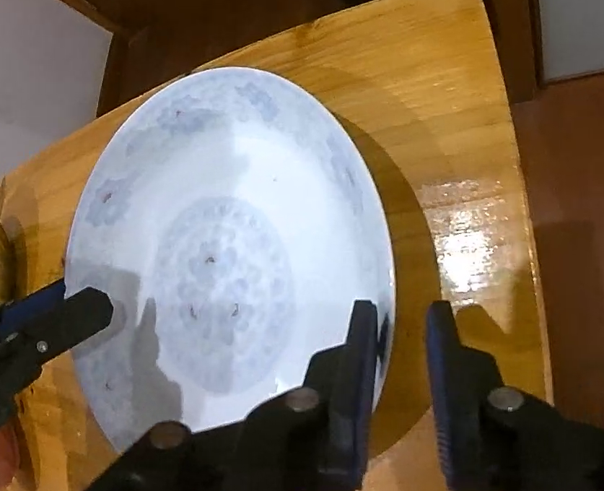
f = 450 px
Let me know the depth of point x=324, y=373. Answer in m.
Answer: I'd estimate 0.10 m.
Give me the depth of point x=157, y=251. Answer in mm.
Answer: The camera is 206 mm from point x=157, y=251.
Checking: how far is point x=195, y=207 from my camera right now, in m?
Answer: Roughly 0.20 m.
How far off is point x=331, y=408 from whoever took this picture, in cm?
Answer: About 8 cm from the camera.
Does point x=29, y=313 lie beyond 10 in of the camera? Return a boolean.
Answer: false
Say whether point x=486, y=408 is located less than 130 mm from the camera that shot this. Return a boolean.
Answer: true
